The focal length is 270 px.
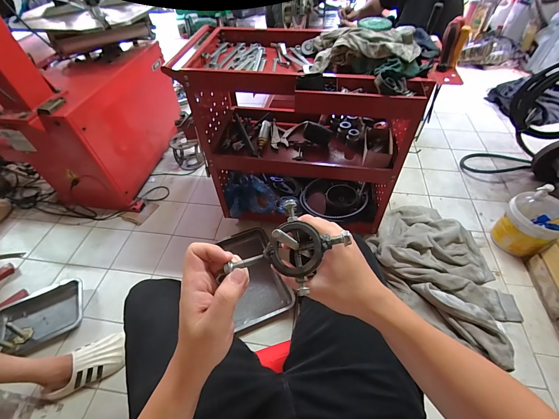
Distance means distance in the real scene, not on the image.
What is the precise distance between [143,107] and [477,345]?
1.652 meters

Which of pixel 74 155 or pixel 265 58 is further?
pixel 74 155

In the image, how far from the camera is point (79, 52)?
3.640ft

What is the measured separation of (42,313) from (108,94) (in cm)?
92.3

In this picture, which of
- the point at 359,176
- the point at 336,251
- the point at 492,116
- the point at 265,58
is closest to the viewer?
the point at 336,251

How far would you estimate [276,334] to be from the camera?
0.936 m

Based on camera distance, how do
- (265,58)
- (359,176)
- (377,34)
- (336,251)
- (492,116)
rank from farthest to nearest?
(492,116), (359,176), (265,58), (377,34), (336,251)

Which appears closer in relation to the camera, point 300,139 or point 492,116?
point 300,139

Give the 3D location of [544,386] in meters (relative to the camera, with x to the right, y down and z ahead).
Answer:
(0.785, 0.526, 0.802)

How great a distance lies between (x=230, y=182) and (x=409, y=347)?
0.968 meters

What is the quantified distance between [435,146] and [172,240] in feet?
4.690

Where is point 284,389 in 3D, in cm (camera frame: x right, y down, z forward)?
(0.8, 26.9, 40.4)

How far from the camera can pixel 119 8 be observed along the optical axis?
1.099m

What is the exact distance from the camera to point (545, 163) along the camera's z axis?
1186mm

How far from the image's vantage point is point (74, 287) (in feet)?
3.446

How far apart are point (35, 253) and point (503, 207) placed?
6.700 ft

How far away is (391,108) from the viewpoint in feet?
3.586

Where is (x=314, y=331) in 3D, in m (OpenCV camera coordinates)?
(0.061, 0.211, 0.469)

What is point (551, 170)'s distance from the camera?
117.1 cm

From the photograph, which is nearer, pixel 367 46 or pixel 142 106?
pixel 367 46

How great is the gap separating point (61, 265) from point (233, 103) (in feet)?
3.203

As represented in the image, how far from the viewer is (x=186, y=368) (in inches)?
9.62

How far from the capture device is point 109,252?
115.0 cm
